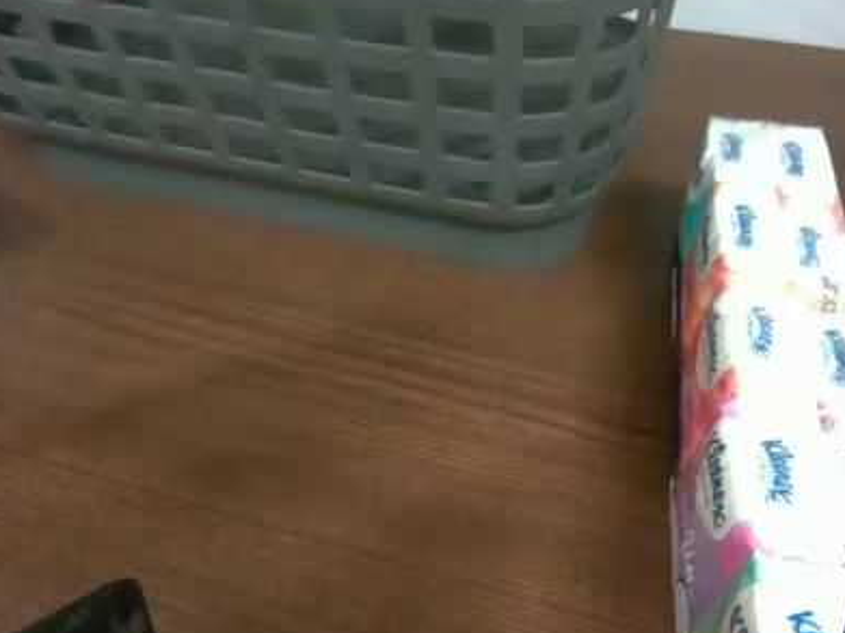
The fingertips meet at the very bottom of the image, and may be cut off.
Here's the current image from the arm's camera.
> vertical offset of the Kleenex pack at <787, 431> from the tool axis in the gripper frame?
down by 32 millimetres
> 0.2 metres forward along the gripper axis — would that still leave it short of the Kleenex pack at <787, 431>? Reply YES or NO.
NO
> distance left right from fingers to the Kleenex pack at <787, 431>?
right by 83 millimetres
